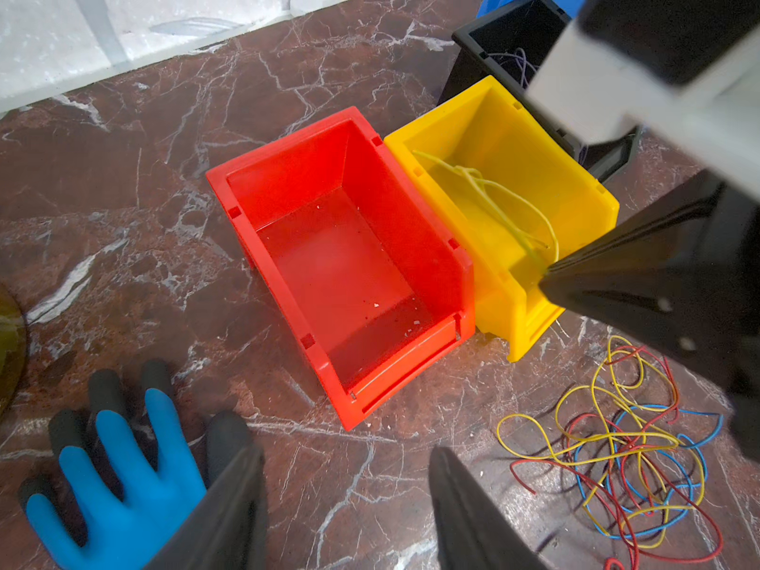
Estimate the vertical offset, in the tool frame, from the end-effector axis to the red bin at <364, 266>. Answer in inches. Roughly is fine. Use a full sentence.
The gripper's vertical error to the red bin at <364, 266>, expressed in its own frame, is 1 in down.
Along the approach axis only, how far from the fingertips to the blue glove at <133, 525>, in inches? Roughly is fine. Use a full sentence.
The forward distance from the fingertips along the gripper's pointing direction to the blue glove at <133, 525> is 2 in.
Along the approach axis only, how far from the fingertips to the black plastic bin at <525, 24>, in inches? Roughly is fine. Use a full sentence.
The forward distance from the fingertips along the gripper's pointing direction to the black plastic bin at <525, 24> is 13 in.
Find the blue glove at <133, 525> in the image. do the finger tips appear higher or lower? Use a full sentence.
The finger tips are higher in the image.
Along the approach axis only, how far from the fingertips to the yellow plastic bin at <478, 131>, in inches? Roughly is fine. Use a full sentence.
The forward distance from the fingertips along the gripper's pointing direction to the yellow plastic bin at <478, 131> is 10 in.
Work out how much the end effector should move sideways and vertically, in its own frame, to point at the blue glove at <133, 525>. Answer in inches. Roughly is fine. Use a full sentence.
To center the blue glove at <133, 525> on the tool axis, the gripper moves 5 in to the left and 5 in down.
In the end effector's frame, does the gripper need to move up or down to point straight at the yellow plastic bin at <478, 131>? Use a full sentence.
In the tool frame, pointing straight at the yellow plastic bin at <478, 131> requires the gripper to move up.
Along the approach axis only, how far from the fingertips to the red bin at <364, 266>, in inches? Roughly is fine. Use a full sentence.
The forward distance from the fingertips along the gripper's pointing direction to the red bin at <364, 266> is 8 in.
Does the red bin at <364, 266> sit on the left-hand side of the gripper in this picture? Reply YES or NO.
NO
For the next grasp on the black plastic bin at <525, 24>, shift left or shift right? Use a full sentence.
To bring the tool in line with the black plastic bin at <525, 24>, nudge it right.
